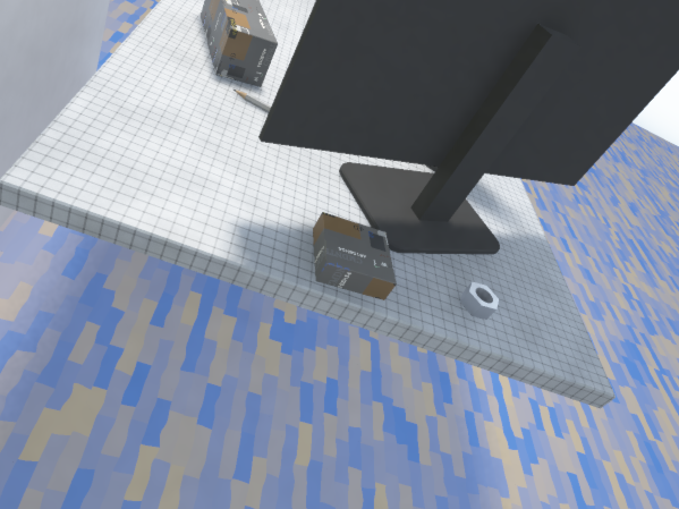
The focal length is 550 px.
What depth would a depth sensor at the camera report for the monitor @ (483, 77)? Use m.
0.622 m

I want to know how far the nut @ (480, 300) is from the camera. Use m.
0.645 m

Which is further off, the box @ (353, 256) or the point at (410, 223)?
the point at (410, 223)

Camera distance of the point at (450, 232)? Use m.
0.751 m

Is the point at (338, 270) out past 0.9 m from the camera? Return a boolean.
false

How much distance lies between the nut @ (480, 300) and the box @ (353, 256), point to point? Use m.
0.172 m

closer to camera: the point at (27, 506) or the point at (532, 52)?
the point at (532, 52)

